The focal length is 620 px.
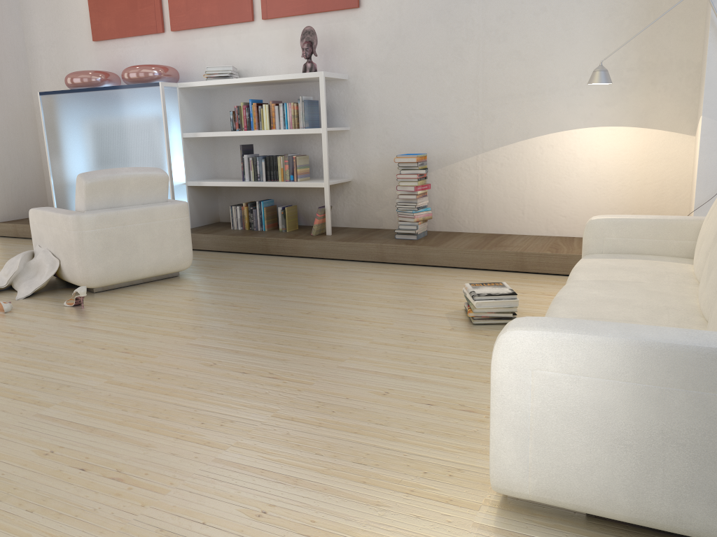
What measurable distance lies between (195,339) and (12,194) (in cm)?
520

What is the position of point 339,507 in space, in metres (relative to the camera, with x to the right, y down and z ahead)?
(-0.05, 0.70, 1.81)

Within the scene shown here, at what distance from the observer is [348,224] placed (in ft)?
19.4

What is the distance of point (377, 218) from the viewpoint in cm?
577

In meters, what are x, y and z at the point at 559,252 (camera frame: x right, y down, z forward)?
(1.44, -0.11, 4.45)

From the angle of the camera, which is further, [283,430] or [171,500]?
[283,430]

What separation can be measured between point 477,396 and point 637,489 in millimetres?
998

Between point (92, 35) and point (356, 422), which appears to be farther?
point (92, 35)

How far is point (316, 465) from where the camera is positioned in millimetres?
2045

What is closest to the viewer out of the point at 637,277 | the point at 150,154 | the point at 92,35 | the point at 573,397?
the point at 573,397

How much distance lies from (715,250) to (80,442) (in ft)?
7.96

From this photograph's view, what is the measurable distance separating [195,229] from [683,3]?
4.52m

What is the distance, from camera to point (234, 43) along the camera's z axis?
604cm

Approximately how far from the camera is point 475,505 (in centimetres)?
180

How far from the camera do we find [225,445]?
219 centimetres

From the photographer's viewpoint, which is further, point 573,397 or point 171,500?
point 171,500

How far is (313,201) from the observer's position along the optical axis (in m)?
6.03

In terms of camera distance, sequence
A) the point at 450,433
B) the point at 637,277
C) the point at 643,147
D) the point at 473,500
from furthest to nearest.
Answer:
the point at 643,147 → the point at 637,277 → the point at 450,433 → the point at 473,500

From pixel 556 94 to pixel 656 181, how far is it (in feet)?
3.31

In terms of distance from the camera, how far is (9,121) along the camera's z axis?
718 cm

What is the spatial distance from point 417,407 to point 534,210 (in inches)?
123

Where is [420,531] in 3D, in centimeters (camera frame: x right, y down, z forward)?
(17, 72, 170)

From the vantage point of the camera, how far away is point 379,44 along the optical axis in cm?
541
